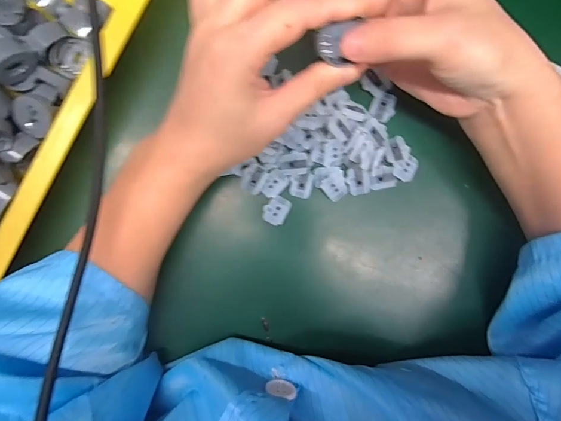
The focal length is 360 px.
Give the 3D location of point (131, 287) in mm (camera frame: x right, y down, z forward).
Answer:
(-91, 47, 221)

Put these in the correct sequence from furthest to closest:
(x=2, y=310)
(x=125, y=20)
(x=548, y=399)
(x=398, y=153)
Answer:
(x=398, y=153) > (x=125, y=20) > (x=548, y=399) > (x=2, y=310)

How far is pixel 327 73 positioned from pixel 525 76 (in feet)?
0.35

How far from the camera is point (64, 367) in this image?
205 mm

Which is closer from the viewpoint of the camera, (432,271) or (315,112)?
(315,112)

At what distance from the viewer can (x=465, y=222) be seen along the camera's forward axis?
291mm

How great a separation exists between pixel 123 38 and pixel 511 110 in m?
0.24

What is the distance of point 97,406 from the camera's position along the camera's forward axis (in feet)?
0.64

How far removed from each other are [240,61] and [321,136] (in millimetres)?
106

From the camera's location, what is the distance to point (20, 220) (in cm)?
23.4

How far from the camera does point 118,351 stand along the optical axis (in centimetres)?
23.0

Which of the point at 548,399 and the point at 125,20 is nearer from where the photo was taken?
the point at 548,399

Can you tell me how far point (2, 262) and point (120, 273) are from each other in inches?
3.47

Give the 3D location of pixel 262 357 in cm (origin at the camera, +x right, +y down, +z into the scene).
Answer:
(-1.3, 10.3, 25.6)

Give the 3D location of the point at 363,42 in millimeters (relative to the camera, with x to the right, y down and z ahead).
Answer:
(42, -84, 182)

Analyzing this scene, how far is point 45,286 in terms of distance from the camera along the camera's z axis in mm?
204

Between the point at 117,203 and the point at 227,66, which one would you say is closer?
the point at 227,66

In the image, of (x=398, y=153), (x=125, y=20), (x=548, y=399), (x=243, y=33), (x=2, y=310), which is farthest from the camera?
(x=398, y=153)

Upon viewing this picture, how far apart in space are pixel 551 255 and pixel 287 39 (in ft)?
0.70

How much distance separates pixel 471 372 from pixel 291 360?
0.12m

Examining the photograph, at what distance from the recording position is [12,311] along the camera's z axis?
0.621ft

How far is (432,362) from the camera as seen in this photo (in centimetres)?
26.4

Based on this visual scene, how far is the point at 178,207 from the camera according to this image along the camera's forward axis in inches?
8.74
